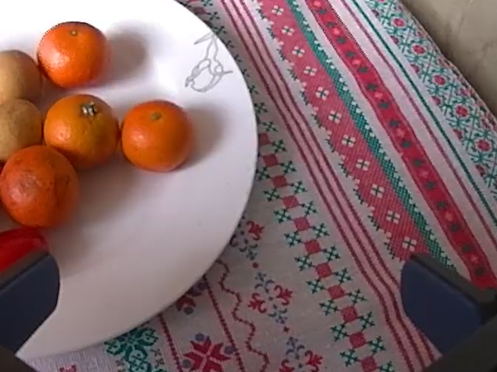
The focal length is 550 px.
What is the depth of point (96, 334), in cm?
18.0
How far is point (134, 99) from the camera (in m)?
0.255
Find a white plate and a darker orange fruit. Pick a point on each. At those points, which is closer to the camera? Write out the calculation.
White plate: at (139, 236), depth ≈ 21.2 cm
Darker orange fruit: at (73, 52), depth ≈ 23.6 cm
Comparison: 21.2 < 23.6
Closer to the camera: white plate
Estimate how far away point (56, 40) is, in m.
0.236
